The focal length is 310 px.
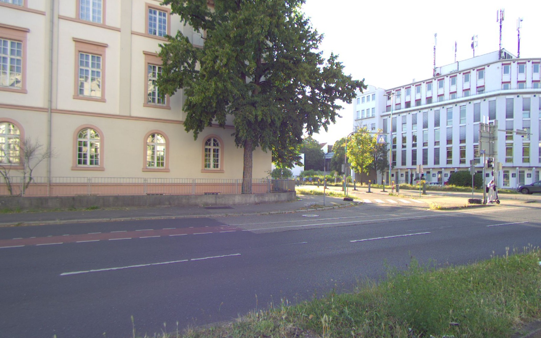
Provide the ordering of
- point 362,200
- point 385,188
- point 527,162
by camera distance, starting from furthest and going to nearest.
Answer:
point 527,162
point 385,188
point 362,200

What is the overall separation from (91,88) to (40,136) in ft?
11.8

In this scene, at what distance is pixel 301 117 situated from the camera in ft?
58.3

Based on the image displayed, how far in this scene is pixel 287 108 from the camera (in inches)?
730

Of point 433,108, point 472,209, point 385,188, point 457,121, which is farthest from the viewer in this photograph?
point 433,108

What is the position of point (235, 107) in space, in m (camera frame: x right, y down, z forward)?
(-2.12, -3.59, 19.16)

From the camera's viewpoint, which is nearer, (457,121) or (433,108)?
(457,121)

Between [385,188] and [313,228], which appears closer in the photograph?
[313,228]

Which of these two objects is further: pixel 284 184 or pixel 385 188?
pixel 385 188

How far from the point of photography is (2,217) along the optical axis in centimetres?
1132

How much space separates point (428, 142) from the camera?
6192 cm

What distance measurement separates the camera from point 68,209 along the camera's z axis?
13.3 metres

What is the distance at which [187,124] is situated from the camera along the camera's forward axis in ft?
60.5

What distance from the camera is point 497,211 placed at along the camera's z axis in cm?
1455

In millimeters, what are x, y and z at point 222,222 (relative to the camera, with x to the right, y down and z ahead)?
(-1652, 1782, 10828)

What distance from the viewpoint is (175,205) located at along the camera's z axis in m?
15.4

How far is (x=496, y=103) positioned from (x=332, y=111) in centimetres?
4882

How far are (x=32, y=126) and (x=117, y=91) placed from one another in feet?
14.7

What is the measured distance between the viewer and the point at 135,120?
19018 millimetres

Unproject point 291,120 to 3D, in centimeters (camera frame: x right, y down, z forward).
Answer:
(121, -263, 1781)

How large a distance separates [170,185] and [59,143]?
242 inches

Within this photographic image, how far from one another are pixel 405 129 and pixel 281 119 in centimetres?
5630

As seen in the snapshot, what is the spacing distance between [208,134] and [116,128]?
5381 millimetres
